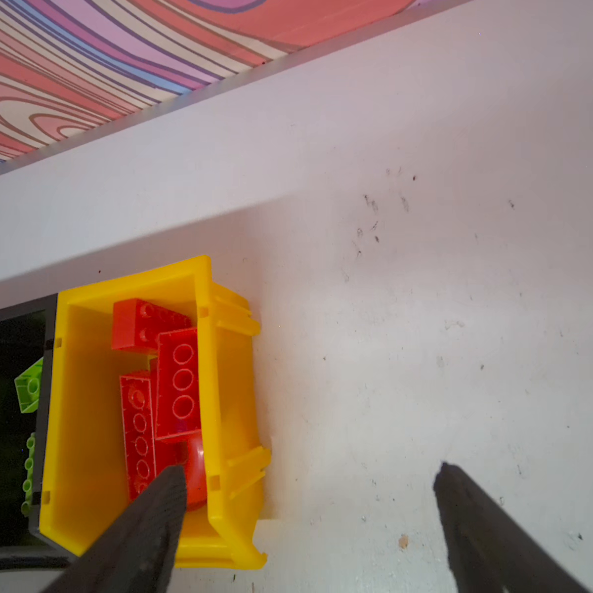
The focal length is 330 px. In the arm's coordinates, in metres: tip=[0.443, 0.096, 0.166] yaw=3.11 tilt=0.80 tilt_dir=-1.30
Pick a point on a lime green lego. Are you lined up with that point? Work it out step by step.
Lime green lego: pixel (30, 379)
Going straight down, the gripper lands at: (366, 434)
Gap right in the image ≈ -0.285 m
Gap up in the image ≈ 0.039 m
Image right, in the arm's axes = (cos(yaw), sin(yaw)) = (cos(3.11), sin(3.11)) = (-1.000, 0.032)
Image up, in the arm's axes = (-sin(yaw), cos(yaw)) = (-0.032, -1.000)
Move = gap right × image right + gap up × image up = -0.285 × (-1.000, 0.032) + 0.039 × (-0.032, -1.000) = (0.284, -0.048) m
Target = tip + move = (0.443, 0.096) + (0.284, -0.048) = (0.727, 0.048) m
Distance to move = √(0.284² + (-0.048)²) = 0.288 m
Lined up (within 0.02 m)? 0.288 ≥ 0.02, so no
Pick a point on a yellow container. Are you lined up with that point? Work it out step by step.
Yellow container: pixel (83, 480)
Going straight down, the gripper lands at: (366, 434)
Gap right in the image ≈ -0.178 m
Gap up in the image ≈ -0.025 m
Image right, in the arm's axes = (cos(yaw), sin(yaw)) = (cos(3.11), sin(3.11)) = (-1.000, 0.032)
Image up, in the arm's axes = (-sin(yaw), cos(yaw)) = (-0.032, -1.000)
Move = gap right × image right + gap up × image up = -0.178 × (-1.000, 0.032) + (-0.025) × (-0.032, -1.000) = (0.179, 0.019) m
Target = tip + move = (0.443, 0.096) + (0.179, 0.019) = (0.622, 0.115) m
Distance to move = √(0.179² + 0.019²) = 0.180 m
Lined up (within 0.02 m)? 0.180 ≥ 0.02, so no
